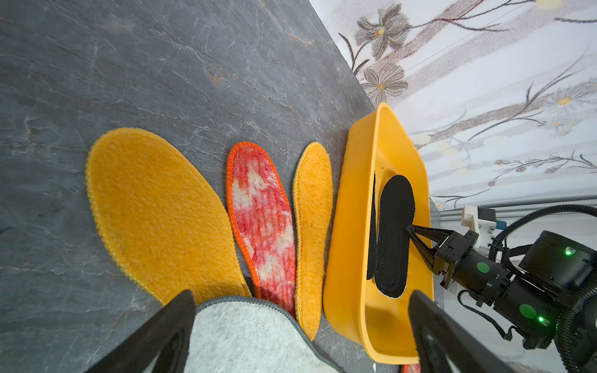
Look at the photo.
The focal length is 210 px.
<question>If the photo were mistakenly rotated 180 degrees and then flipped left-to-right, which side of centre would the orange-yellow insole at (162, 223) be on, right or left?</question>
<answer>left</answer>
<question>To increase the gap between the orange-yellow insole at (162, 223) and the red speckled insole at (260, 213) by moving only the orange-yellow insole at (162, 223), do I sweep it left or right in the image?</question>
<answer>left</answer>
